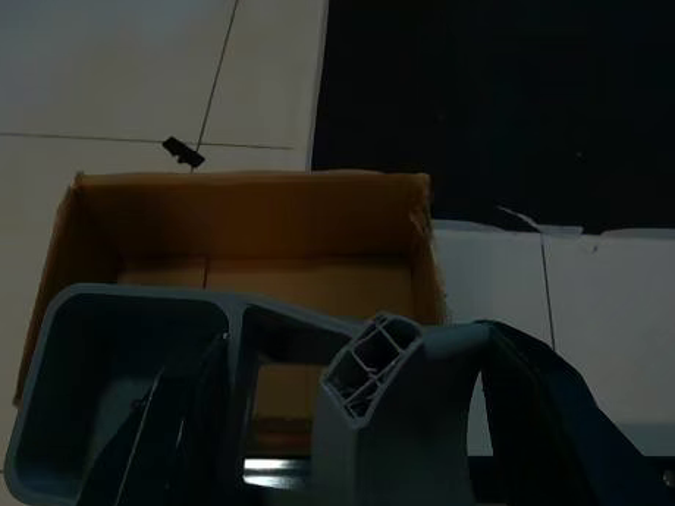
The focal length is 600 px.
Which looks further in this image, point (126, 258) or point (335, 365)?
point (126, 258)

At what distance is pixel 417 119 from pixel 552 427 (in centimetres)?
94.5

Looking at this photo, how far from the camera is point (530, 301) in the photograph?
0.821 metres

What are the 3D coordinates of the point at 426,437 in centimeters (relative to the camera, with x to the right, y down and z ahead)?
(1.4, 2.9, 9.2)

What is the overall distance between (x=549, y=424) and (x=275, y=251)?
75.3 cm

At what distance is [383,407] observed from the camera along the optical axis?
0.082 metres

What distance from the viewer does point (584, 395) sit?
8.2cm

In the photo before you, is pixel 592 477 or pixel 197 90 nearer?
pixel 592 477

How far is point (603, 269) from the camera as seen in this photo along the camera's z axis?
0.848m

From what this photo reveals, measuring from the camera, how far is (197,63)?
41.84 inches

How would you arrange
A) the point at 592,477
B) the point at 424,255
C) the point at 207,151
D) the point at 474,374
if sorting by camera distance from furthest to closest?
1. the point at 207,151
2. the point at 424,255
3. the point at 474,374
4. the point at 592,477

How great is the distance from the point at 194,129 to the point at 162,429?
96.1 centimetres

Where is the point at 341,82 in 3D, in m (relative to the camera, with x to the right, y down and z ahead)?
(0.005, -0.290, 1.031)

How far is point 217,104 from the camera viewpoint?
1011 mm

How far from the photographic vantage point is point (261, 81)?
103.7 cm

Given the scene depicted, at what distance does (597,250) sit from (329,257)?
1.248ft

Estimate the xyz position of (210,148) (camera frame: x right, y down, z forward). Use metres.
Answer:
(-0.207, -0.168, 0.963)

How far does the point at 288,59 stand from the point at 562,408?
3.467 ft

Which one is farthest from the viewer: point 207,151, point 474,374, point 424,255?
point 207,151

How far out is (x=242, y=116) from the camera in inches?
39.25

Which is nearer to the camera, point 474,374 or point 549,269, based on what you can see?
point 474,374

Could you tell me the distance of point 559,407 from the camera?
0.079 metres

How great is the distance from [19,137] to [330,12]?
0.600m
